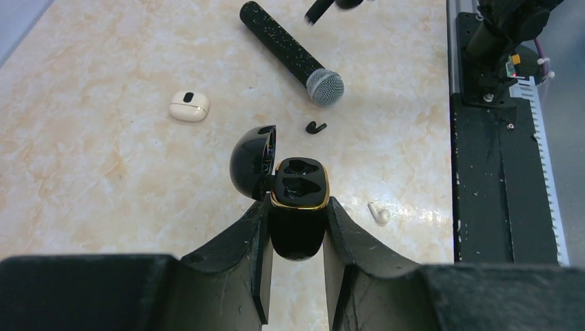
Q: The surface at <351, 149> is less than 57 cm from camera, true? (yes/no)
A: Yes.
Q: The surface at <33, 216> is less than 93 cm from camera, true? (yes/no)
A: Yes.
Q: The surface at <120, 112> is less than 20 cm from camera, true? (yes/no)
A: No.
Q: The surface at <554, 149> is less than 76 cm from camera, true? (yes/no)
A: Yes.
Q: The surface at <330, 138> is less than 30 cm from camera, true? (yes/no)
A: No.
Q: The surface at <370, 69> is less than 20 cm from camera, true? (yes/no)
A: No.
Q: What's the depth of the surface at <92, 69> in this frame?
A: About 47.2 cm.
